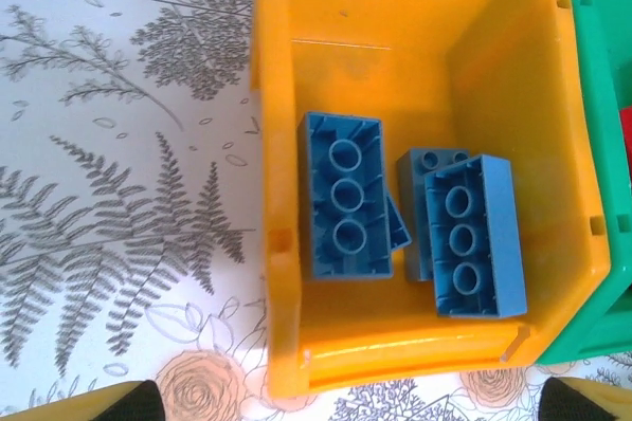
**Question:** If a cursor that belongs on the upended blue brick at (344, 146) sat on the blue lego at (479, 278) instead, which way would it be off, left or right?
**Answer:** right

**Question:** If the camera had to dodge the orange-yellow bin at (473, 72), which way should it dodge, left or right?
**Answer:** left

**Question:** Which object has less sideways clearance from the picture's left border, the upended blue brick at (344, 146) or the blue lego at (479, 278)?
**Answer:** the upended blue brick

